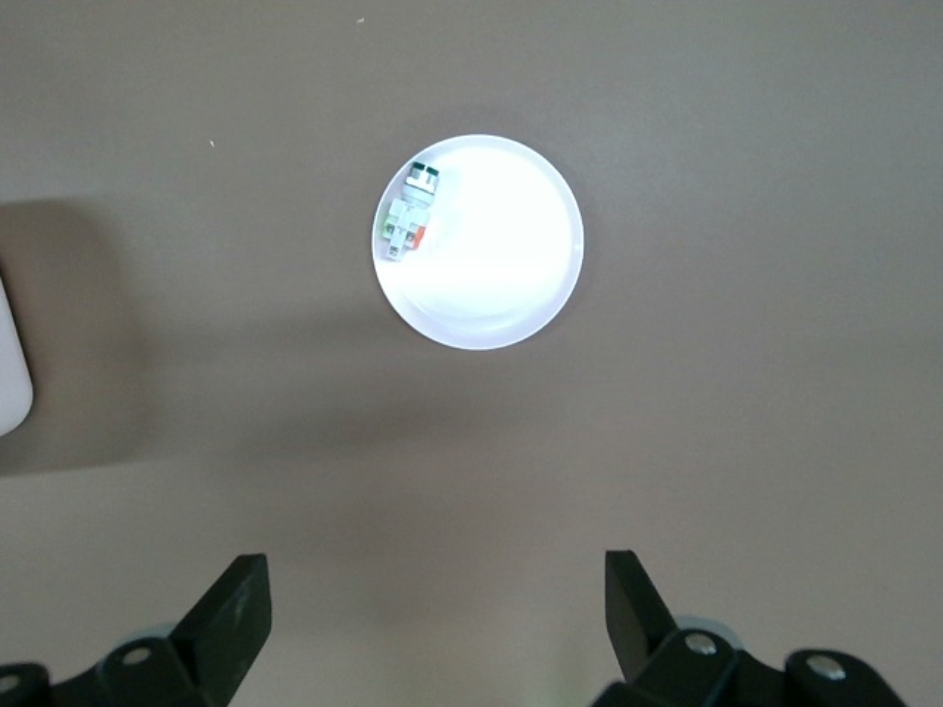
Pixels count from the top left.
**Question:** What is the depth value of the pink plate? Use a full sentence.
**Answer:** The depth of the pink plate is 51.6 cm.

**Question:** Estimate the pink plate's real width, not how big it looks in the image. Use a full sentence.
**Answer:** Edge to edge, the pink plate spans 18.5 cm.

